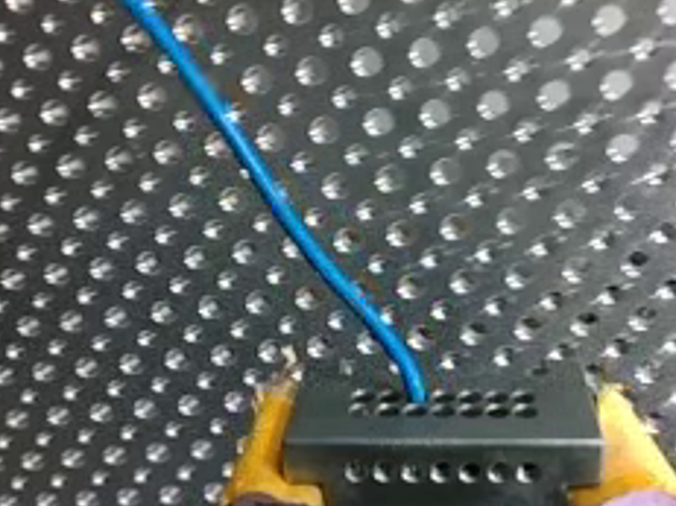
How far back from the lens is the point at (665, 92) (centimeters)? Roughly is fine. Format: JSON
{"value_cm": 27}

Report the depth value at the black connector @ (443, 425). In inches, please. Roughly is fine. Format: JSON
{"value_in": 4}

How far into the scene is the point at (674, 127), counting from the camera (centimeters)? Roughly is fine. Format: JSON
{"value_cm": 28}

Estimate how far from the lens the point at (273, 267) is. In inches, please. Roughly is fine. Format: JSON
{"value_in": 13}

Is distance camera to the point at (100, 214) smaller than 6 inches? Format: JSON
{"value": false}

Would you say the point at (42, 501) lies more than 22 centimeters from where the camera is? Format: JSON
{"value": true}

